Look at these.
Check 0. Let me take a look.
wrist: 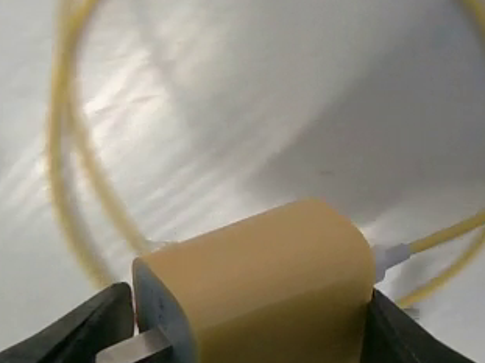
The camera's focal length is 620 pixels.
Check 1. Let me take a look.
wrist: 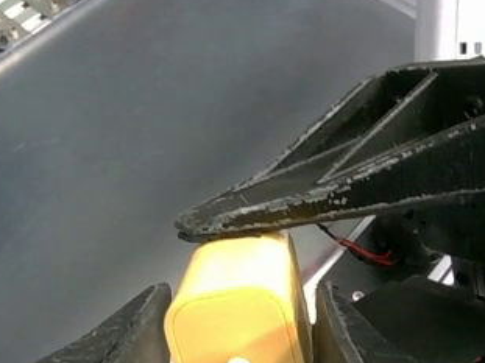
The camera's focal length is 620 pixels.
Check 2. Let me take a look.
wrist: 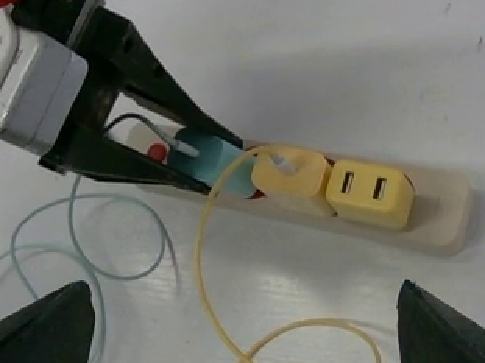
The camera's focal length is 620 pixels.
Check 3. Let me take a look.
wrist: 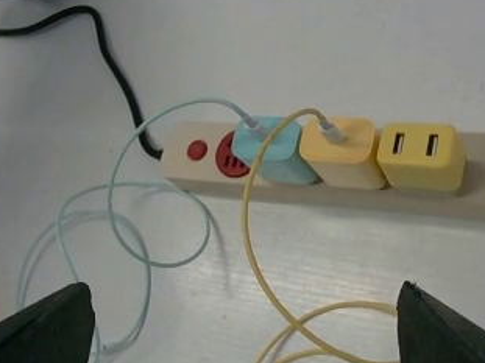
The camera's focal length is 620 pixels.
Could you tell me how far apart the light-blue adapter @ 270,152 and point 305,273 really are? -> It's about 9.5 centimeters.
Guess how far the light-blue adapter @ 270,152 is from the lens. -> Close to 36.2 centimeters.
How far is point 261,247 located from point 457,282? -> I'd say 13.7 centimeters.
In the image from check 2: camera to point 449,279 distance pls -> Maybe 36.8 centimeters.
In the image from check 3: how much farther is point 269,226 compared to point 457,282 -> My estimate is 7.3 centimeters.
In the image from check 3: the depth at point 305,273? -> I'd say 40.9 centimeters.
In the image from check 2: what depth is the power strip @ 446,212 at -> That's 35.2 centimeters.
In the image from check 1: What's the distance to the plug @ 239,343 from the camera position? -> 12.7 centimeters, roughly.
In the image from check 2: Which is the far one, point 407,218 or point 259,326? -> Point 259,326 is more distant.
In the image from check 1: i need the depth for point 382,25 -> Around 71.5 centimeters.
